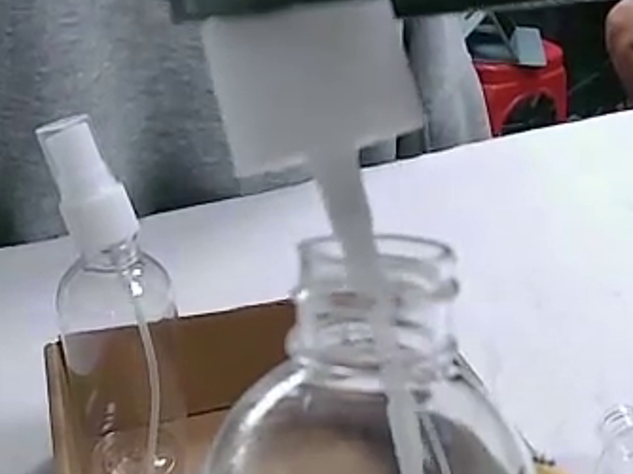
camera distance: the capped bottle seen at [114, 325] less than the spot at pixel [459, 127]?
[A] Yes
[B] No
A
